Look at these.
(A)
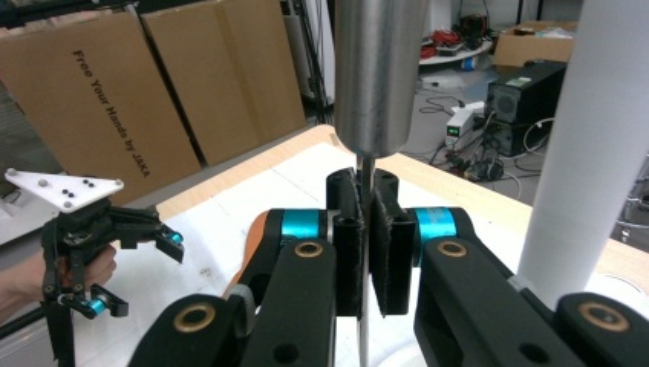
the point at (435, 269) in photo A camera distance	0.06 meters
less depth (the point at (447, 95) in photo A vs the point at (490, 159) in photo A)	The point at (490, 159) in photo A
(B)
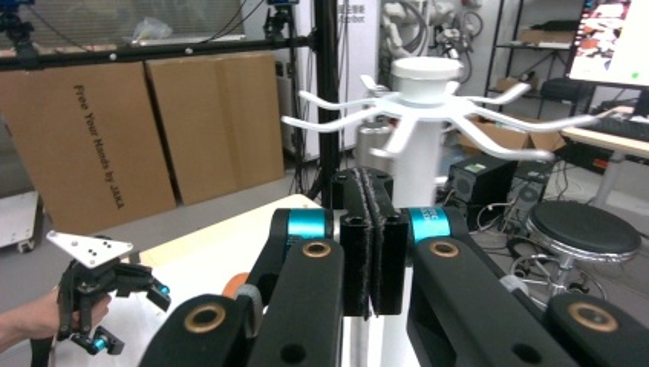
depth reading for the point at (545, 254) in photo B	1.48 meters
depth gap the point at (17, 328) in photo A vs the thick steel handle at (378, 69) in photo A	1.21 meters
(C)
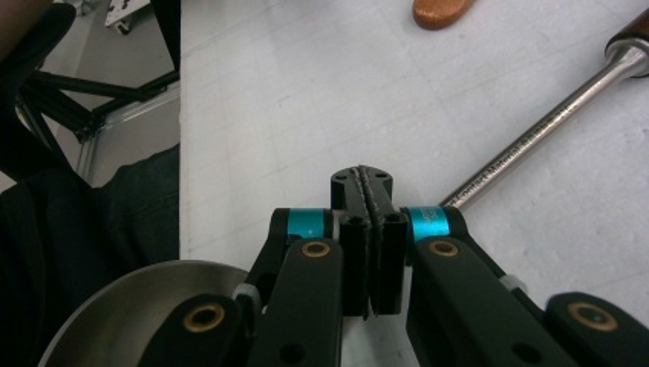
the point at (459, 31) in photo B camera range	3.16 meters
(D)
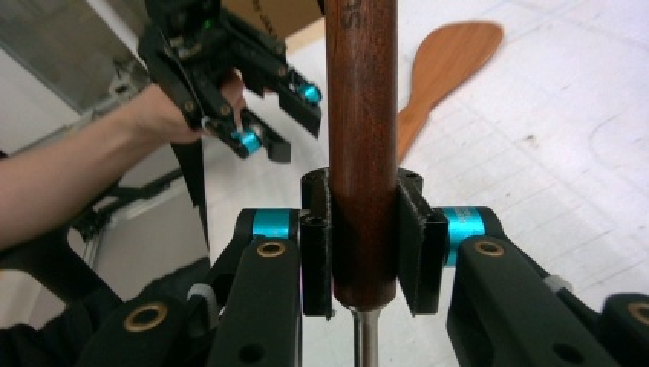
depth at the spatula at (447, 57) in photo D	0.32 meters
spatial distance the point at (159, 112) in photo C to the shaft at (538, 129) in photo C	1.46 meters
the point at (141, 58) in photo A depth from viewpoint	1.73 meters
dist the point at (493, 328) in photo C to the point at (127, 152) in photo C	1.48 meters
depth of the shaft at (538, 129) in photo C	0.11 meters
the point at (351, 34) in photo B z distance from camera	2.47 meters
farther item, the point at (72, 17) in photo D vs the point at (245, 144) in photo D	The point at (72, 17) in photo D
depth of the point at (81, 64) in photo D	2.36 meters
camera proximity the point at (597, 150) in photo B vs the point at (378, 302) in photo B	The point at (378, 302) in photo B
